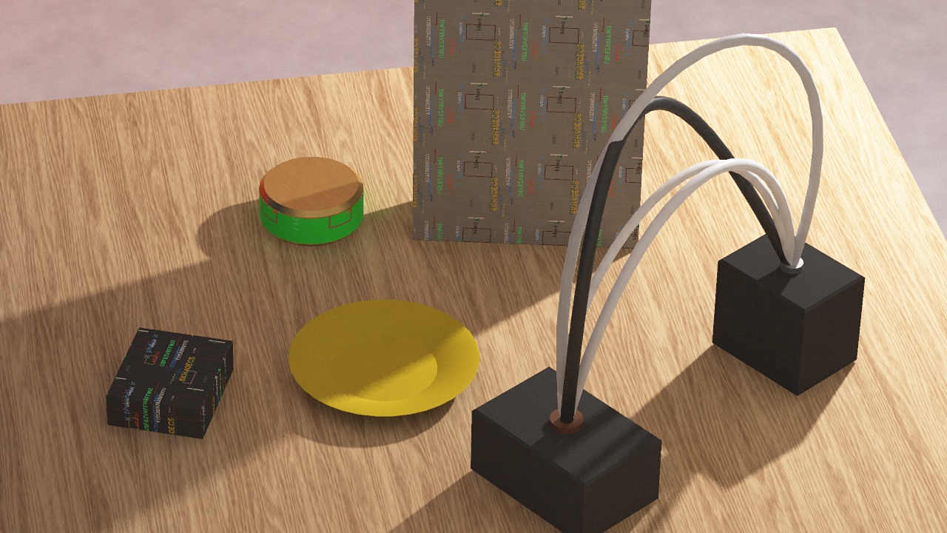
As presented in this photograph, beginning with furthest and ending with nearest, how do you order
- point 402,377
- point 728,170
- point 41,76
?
1. point 41,76
2. point 402,377
3. point 728,170

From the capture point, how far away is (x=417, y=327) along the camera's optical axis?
2714mm

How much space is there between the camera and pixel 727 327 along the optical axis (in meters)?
2.695

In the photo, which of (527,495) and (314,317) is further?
(314,317)

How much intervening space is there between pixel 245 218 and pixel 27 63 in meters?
1.633

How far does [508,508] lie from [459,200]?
0.338 meters

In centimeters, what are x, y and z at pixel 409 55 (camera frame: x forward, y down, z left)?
(444.8, -27.0, 8.2)

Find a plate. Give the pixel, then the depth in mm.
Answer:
[384, 357], 2692 mm

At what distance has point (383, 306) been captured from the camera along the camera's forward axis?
272.9 cm

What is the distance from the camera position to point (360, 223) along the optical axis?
9.298ft

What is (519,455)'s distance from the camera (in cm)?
253.2

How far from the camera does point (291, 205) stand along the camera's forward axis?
110.27 inches

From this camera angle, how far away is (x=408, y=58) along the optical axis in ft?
14.576

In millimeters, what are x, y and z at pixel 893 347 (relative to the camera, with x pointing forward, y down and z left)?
(2719, 63, -328)

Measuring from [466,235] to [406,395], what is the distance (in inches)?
8.31

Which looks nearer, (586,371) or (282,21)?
(586,371)

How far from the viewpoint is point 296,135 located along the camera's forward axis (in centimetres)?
294.5

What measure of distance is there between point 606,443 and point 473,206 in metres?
0.342
